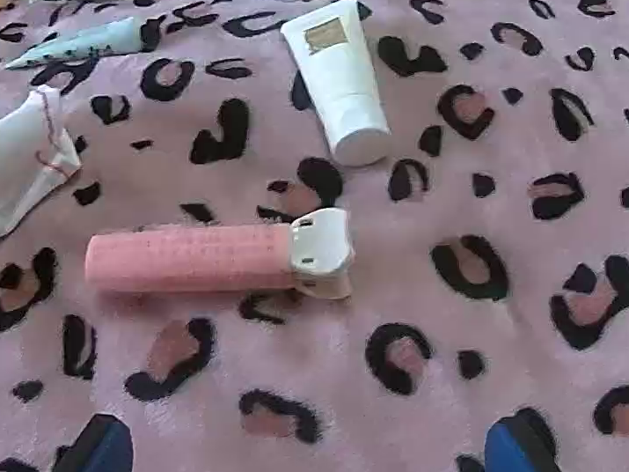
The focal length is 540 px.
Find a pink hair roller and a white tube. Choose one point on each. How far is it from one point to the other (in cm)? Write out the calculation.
Pink hair roller: pixel (308, 253), depth ≈ 20.3 cm
White tube: pixel (327, 38), depth ≈ 26.8 cm
Offset across the image ≈ 11.6 cm
Depth offset = 26.8 − 20.3 = 6.5 cm
Distance = √(offset across the image² + depth offset²) = √(11.6² + 6.5²) = 13.3 cm
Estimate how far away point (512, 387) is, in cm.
19.1
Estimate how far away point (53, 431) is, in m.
0.190
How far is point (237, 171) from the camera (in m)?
0.256
